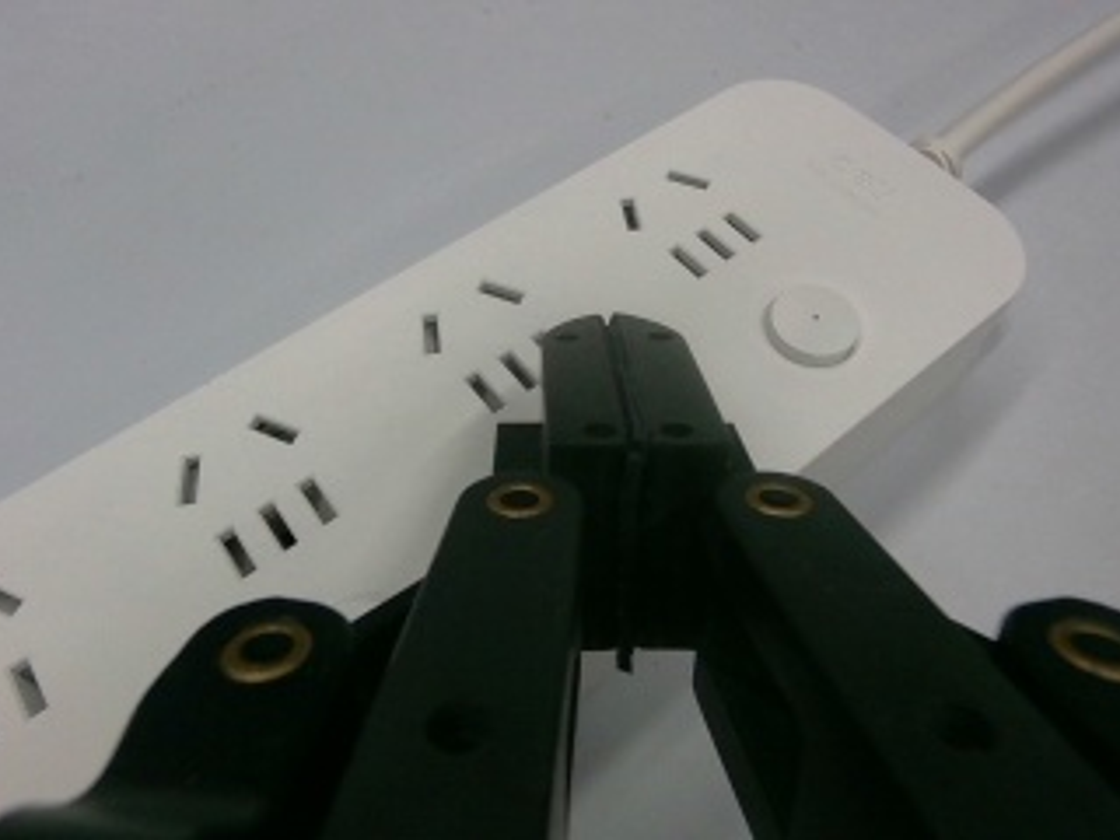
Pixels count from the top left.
Seen from the camera, the round button at [813, 327] lies at a depth of 12.0 centimeters.
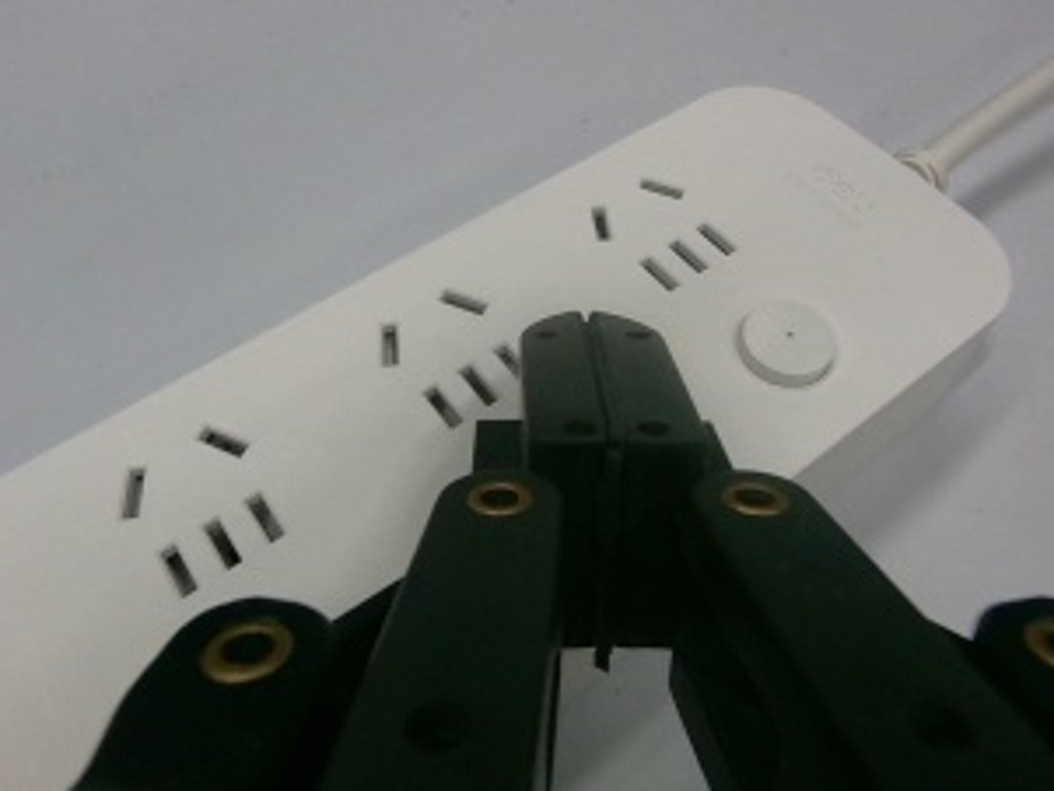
Seen from the camera, the round white switch button at [786, 344] lies at a depth of 11.5 centimeters.
